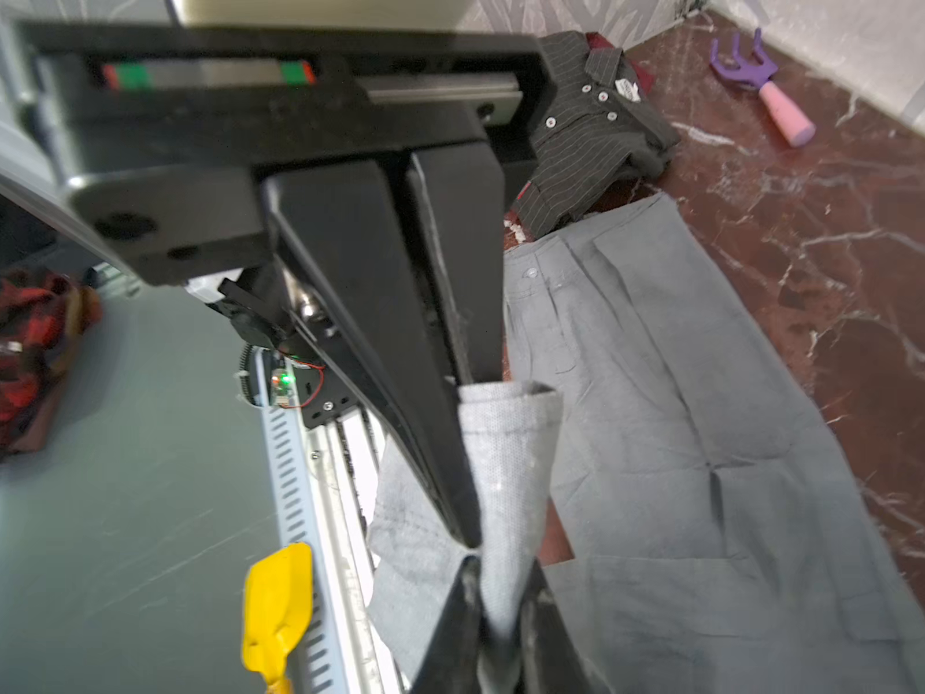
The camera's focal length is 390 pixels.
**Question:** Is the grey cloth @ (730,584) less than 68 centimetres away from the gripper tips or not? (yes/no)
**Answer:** Yes

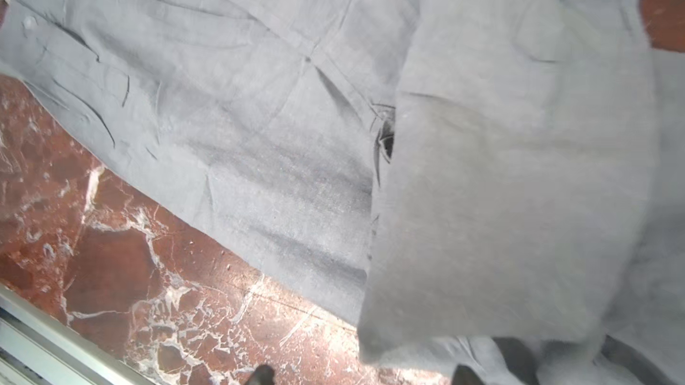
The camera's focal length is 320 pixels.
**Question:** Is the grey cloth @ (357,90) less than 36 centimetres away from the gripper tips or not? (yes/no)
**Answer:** Yes

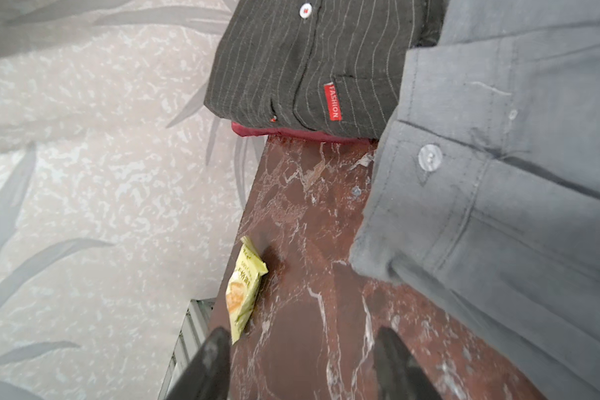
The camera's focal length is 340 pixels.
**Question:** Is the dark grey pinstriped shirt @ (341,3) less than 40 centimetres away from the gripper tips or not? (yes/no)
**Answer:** Yes

